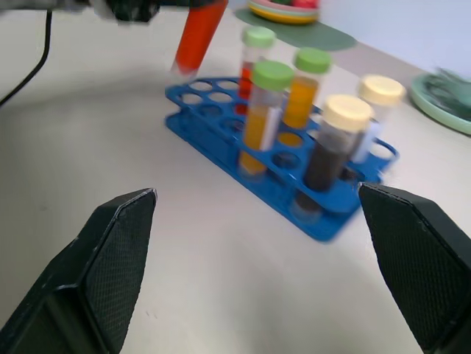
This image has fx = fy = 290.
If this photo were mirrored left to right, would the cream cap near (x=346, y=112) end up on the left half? Yes.
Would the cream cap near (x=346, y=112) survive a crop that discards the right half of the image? No.
